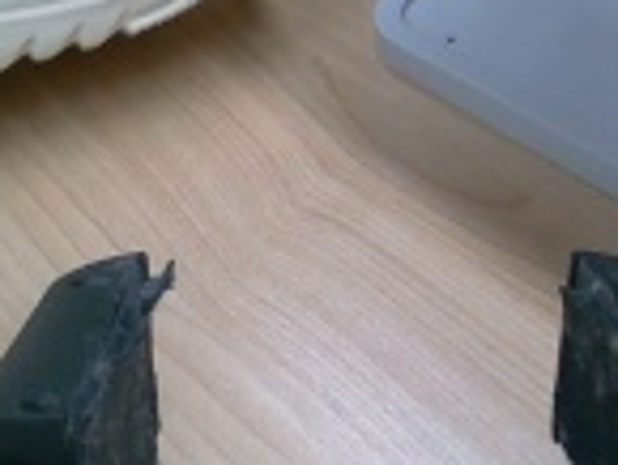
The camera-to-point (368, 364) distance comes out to 247 mm.
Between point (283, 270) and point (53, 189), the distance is 90 mm.
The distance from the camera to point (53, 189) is 309 mm.
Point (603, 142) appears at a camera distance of 275 mm.
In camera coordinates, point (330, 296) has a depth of 264 mm.
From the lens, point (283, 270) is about 272 mm away.
